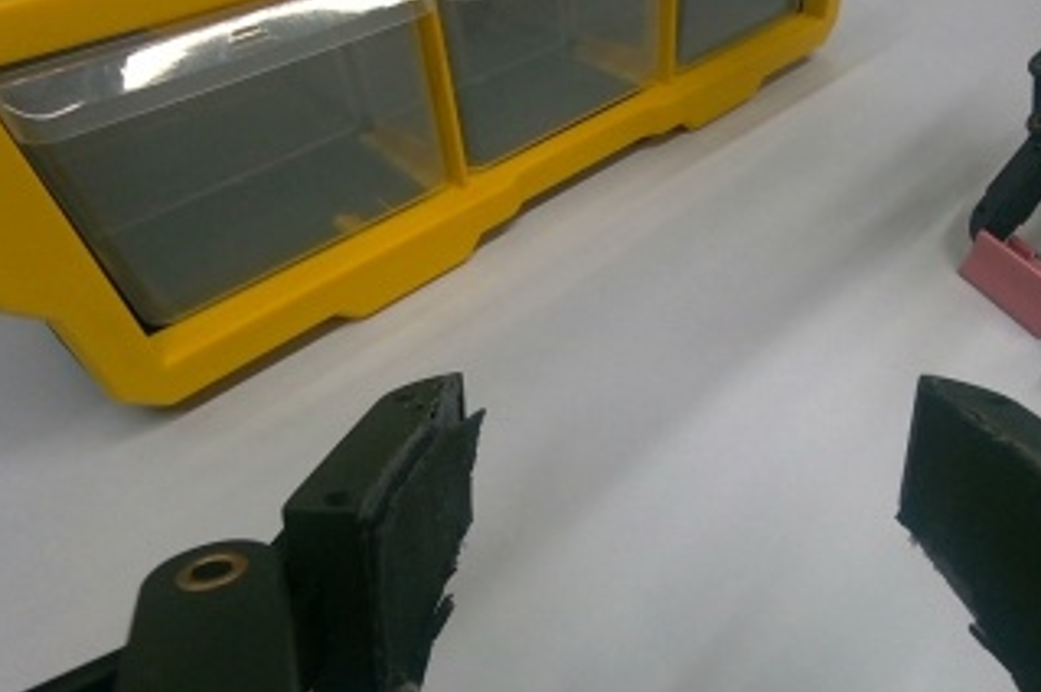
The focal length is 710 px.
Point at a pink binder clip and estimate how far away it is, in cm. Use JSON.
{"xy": [1013, 275], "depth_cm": 25.8}
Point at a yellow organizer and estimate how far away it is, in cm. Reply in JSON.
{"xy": [236, 155], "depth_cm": 20.8}
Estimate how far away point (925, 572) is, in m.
0.194
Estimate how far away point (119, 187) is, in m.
0.188
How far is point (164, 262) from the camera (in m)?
0.209
